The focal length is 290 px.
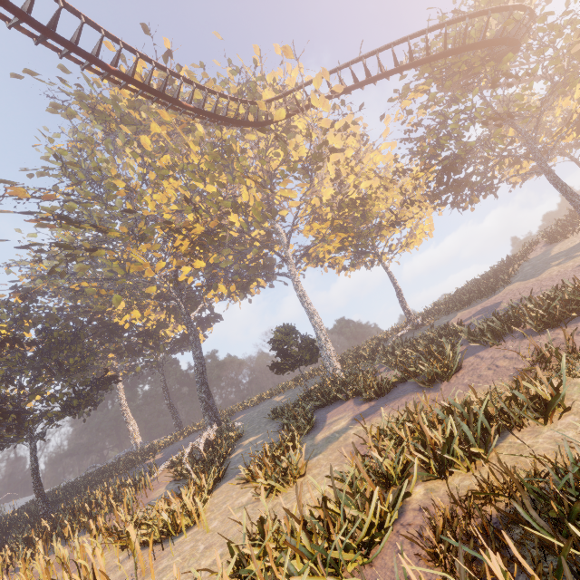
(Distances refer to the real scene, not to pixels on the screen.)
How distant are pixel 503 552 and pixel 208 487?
11.4 m

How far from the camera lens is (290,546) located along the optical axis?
4.15 meters

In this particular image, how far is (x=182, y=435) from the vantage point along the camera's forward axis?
36500mm

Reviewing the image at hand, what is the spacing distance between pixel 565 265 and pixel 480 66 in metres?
14.5

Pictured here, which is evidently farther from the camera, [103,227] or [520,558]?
[103,227]

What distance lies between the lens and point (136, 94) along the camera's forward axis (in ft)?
55.9

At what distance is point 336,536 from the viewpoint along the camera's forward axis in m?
4.34

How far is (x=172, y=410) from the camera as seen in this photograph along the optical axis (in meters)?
41.4

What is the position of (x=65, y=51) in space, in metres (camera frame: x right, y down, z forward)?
(-10.50, -11.18, 13.58)

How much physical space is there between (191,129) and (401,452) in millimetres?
31988

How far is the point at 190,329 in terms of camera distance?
3077cm

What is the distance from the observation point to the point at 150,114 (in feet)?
88.8

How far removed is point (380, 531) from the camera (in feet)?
15.0

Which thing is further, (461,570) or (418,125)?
(418,125)

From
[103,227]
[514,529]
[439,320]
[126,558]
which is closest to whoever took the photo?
[514,529]

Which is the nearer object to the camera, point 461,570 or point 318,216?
point 461,570

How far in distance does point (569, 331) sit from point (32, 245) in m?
30.5

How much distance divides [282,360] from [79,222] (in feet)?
62.8

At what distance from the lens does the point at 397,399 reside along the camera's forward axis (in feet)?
40.2

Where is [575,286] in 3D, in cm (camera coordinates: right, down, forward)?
(1215, -14, 1236)

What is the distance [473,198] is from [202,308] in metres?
34.5

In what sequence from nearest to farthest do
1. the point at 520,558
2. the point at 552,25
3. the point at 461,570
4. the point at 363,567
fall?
the point at 461,570 < the point at 520,558 < the point at 363,567 < the point at 552,25

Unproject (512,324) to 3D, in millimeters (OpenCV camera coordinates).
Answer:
(10141, 1590, 13219)
